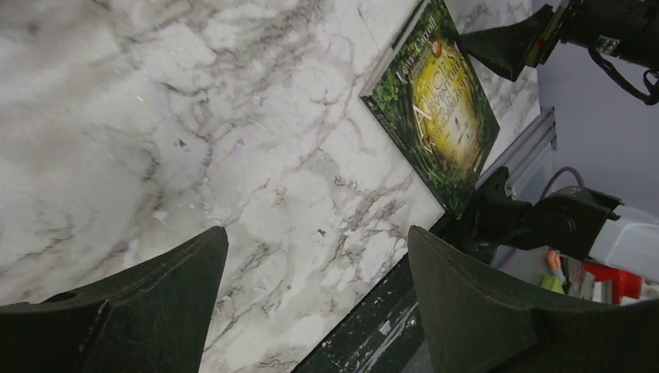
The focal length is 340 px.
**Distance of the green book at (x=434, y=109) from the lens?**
Maybe 36.3 cm.

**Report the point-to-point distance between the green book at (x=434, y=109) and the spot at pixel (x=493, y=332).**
About 32.2 cm, straight-line.

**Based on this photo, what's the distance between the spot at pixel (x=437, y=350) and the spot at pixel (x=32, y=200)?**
It's about 19.9 cm.

